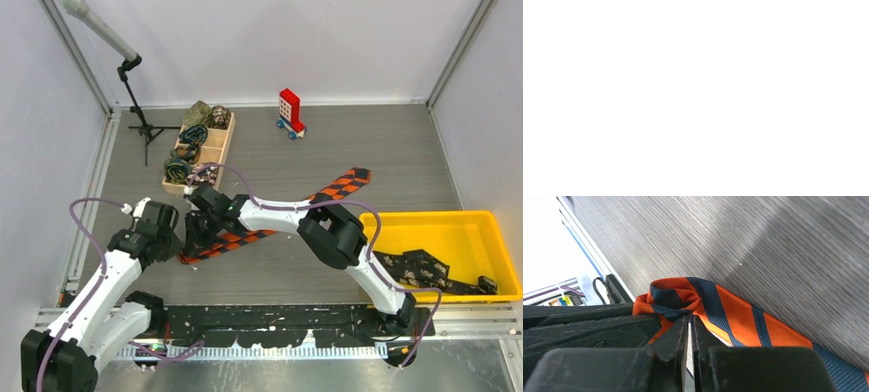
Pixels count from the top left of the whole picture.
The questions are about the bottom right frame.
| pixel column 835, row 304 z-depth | 0.094 m |
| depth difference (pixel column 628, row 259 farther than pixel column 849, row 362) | 0.144 m |
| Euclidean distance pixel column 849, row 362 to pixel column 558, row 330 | 0.154 m |
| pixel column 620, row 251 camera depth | 0.252 m |
